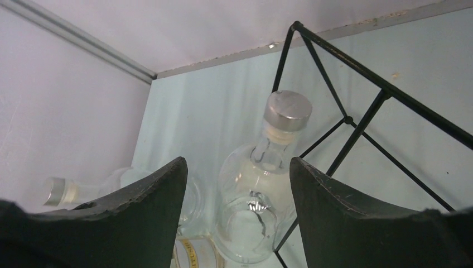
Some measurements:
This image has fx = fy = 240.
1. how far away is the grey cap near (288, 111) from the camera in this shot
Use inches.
6.6
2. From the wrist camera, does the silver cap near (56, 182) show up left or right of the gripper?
left
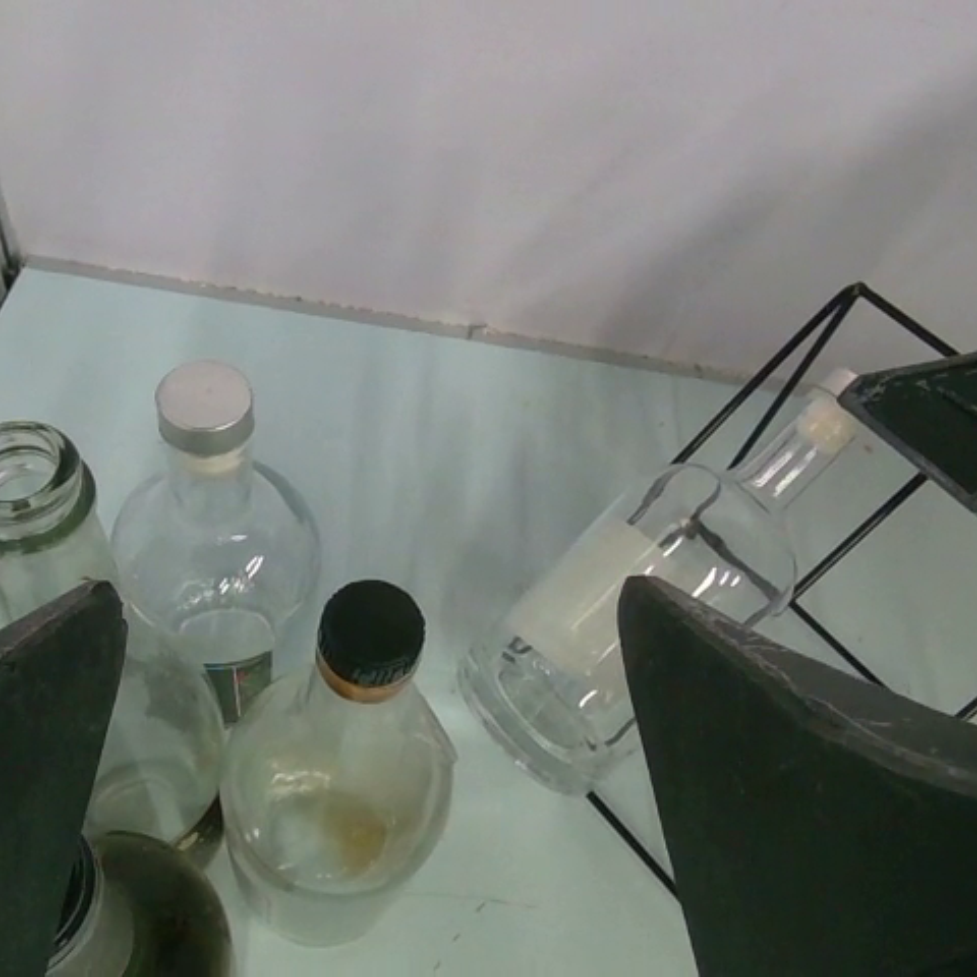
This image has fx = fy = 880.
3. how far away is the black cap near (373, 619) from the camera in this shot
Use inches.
9.2
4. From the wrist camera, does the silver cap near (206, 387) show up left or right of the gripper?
left
